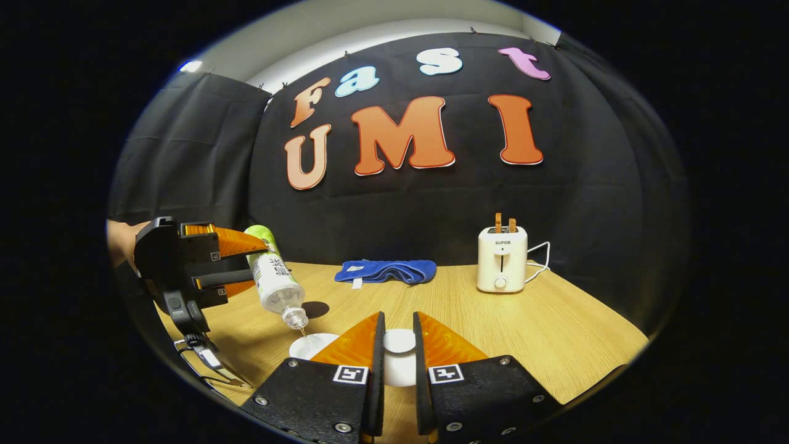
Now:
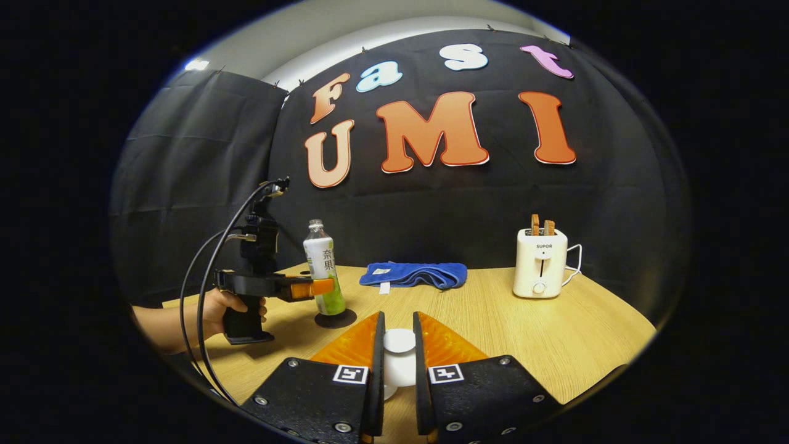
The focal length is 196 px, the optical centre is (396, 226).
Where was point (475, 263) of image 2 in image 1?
[443, 259]
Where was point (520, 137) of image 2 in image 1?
[487, 139]
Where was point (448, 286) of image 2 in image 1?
[416, 281]
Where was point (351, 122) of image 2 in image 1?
[328, 126]
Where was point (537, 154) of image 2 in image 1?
[503, 155]
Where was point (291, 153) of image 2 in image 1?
[272, 155]
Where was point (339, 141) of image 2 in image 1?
[316, 145]
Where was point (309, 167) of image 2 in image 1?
[288, 169]
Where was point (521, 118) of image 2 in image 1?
[489, 121]
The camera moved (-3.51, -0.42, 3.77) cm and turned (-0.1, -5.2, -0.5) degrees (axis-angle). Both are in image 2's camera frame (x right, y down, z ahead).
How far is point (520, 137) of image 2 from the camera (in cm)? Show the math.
Same point in image 1: (487, 139)
Lens distortion: too large to triangulate
Estimated depth ≈ 41.8 cm
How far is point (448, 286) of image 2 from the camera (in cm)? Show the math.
Same point in image 1: (416, 281)
Lens distortion: too large to triangulate
Estimated depth ≈ 47.2 cm
